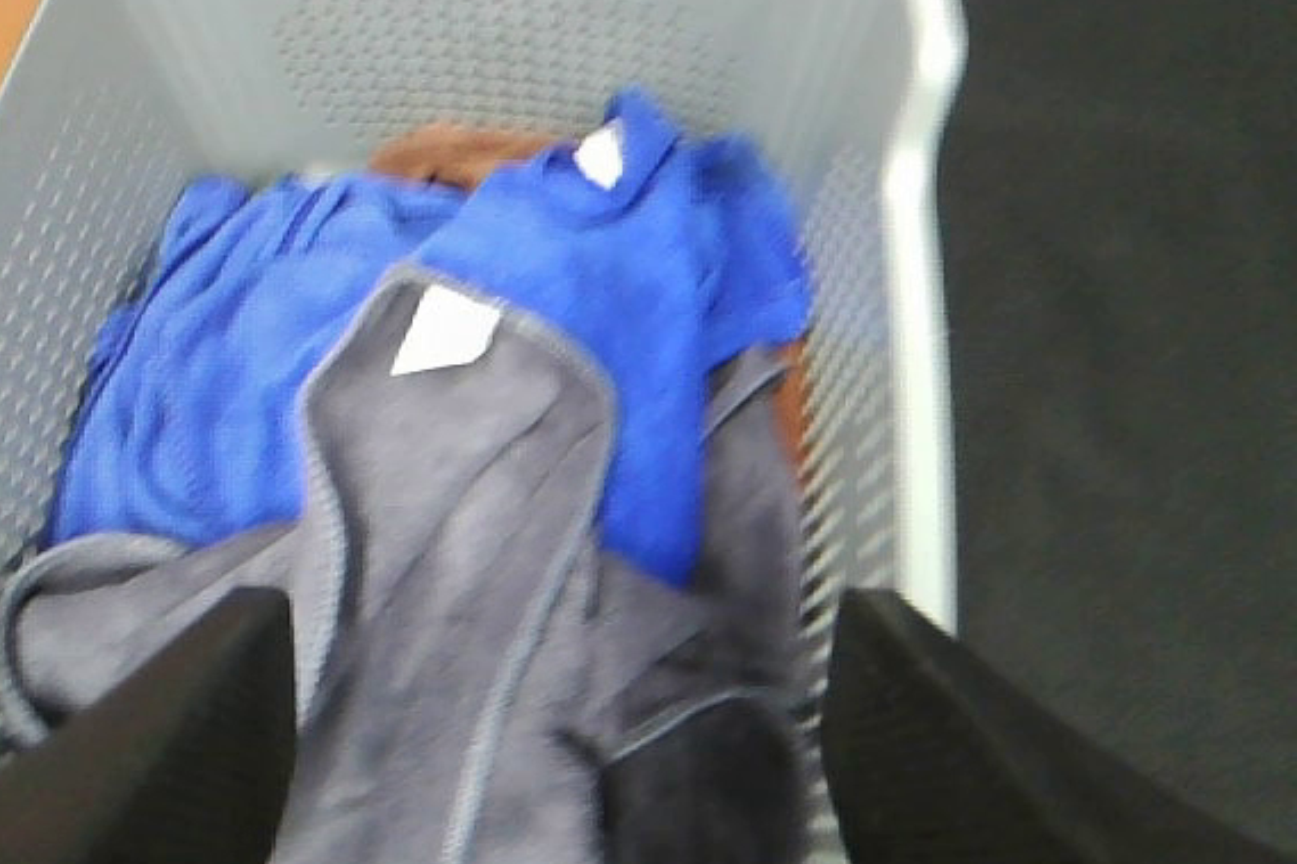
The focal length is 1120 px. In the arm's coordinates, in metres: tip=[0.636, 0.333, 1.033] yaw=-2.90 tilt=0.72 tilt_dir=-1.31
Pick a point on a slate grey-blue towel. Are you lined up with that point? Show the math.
Slate grey-blue towel: pixel (486, 678)
Where the gripper would land if lowered straight down: (553, 748)
Gap right in the image ≈ -0.018 m
Gap up in the image ≈ 0.018 m
Image right, in the arm's axes = (cos(yaw), sin(yaw)) = (cos(-2.90), sin(-2.90)) = (-0.971, -0.239)
Image up, in the arm's axes = (-sin(yaw), cos(yaw)) = (0.239, -0.971)
Move = gap right × image right + gap up × image up = -0.018 × (-0.971, -0.239) + 0.018 × (0.239, -0.971) = (0.022, -0.013) m
Target = tip + move = (0.636, 0.333) + (0.022, -0.013) = (0.658, 0.320) m
Distance to move = √(0.022² + (-0.013)²) = 0.026 m
Lined up (within 0.02 m)? 0.026 ≥ 0.02, so no
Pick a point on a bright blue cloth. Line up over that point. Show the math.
Bright blue cloth: pixel (591, 276)
Where the gripper would land if lowered straight down: (553, 748)
Gap right in the image ≈ 0.011 m
Gap up in the image ≈ 0.157 m
Image right, in the arm's axes = (cos(yaw), sin(yaw)) = (cos(-2.90), sin(-2.90)) = (-0.971, -0.239)
Image up, in the arm's axes = (-sin(yaw), cos(yaw)) = (0.239, -0.971)
Move = gap right × image right + gap up × image up = 0.011 × (-0.971, -0.239) + 0.157 × (0.239, -0.971) = (0.027, -0.155) m
Target = tip + move = (0.636, 0.333) + (0.027, -0.155) = (0.663, 0.178) m
Distance to move = √(0.027² + (-0.155)²) = 0.157 m
Lined up before the move (within 0.02 m)? 0.157 ≥ 0.02, so no
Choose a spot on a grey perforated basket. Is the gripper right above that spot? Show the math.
Grey perforated basket: pixel (865, 151)
Where the gripper would land if lowered straight down: (553, 748)
Gap right in the image ≈ 0.091 m
Gap up in the image ≈ 0.170 m
Image right, in the arm's axes = (cos(yaw), sin(yaw)) = (cos(-2.90), sin(-2.90)) = (-0.971, -0.239)
Image up, in the arm's axes = (-sin(yaw), cos(yaw)) = (0.239, -0.971)
Move = gap right × image right + gap up × image up = 0.091 × (-0.971, -0.239) + 0.170 × (0.239, -0.971) = (-0.048, -0.187) m
Target = tip + move = (0.636, 0.333) + (-0.048, -0.187) = (0.588, 0.146) m
Distance to move = √((-0.048)² + (-0.187)²) = 0.193 m
Lined up (within 0.02 m)? 0.193 ≥ 0.02, so no
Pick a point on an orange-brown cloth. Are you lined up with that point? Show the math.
Orange-brown cloth: pixel (457, 151)
Where the gripper would land if lowered straight down: (553, 748)
Gap right in the image ≈ -0.042 m
Gap up in the image ≈ 0.231 m
Image right, in the arm's axes = (cos(yaw), sin(yaw)) = (cos(-2.90), sin(-2.90)) = (-0.971, -0.239)
Image up, in the arm's axes = (-sin(yaw), cos(yaw)) = (0.239, -0.971)
Move = gap right × image right + gap up × image up = -0.042 × (-0.971, -0.239) + 0.231 × (0.239, -0.971) = (0.096, -0.214) m
Target = tip + move = (0.636, 0.333) + (0.096, -0.214) = (0.732, 0.119) m
Distance to move = √(0.096² + (-0.214)²) = 0.235 m
Lined up (within 0.02 m)? 0.235 ≥ 0.02, so no
